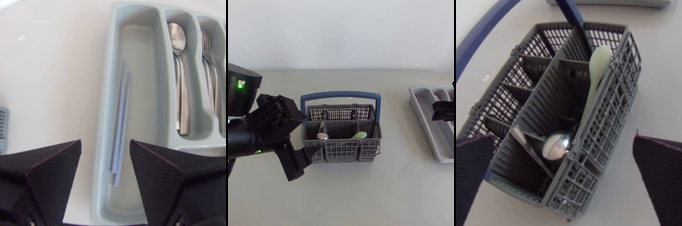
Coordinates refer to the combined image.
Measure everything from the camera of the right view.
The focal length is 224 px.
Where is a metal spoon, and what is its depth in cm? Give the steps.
Pixel: (551, 144)
Edges: (556, 133), (556, 160)
Apparent size = 160 - 133 = 27 px
Physical size ≈ 2.6 cm
Depth = focal length * physical size / apparent size = 224 * 2.6 / 27 = 21.6 cm
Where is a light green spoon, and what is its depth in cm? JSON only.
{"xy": [599, 70], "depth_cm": 24.2}
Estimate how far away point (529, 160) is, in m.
0.25
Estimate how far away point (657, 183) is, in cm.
8.4
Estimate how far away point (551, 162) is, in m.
0.22
